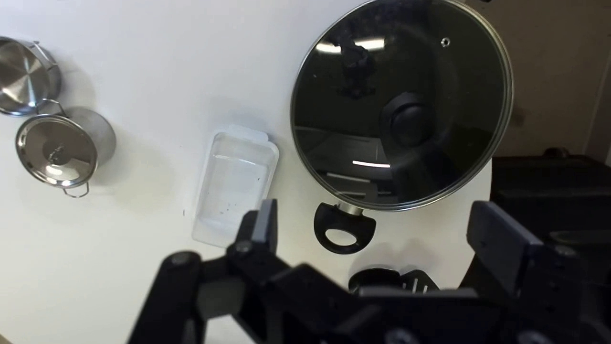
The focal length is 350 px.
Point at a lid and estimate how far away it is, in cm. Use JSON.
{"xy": [343, 120], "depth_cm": 49.7}
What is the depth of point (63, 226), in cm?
56.7
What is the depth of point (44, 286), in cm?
61.1
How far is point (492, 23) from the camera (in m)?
1.158
